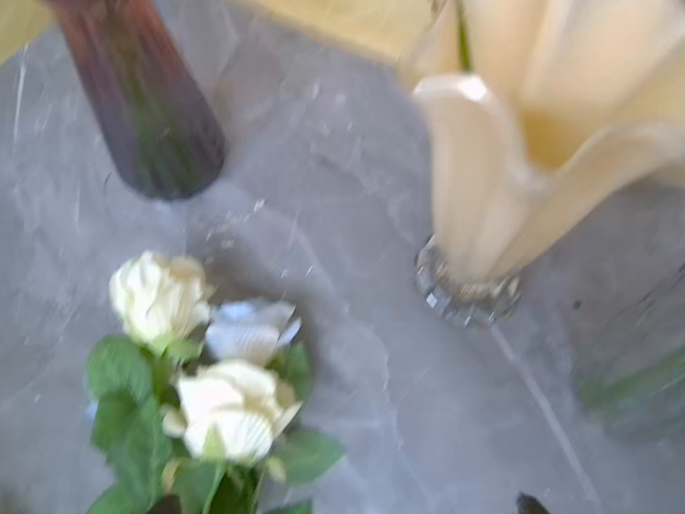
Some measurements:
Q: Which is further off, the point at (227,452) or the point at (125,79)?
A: point at (125,79)
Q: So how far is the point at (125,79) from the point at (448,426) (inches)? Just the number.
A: 13.4
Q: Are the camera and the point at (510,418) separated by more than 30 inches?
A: No
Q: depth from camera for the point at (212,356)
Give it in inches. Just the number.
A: 13.3
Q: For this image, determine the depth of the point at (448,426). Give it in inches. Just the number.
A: 13.9
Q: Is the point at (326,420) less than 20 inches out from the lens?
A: Yes
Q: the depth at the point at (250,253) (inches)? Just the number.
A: 16.7
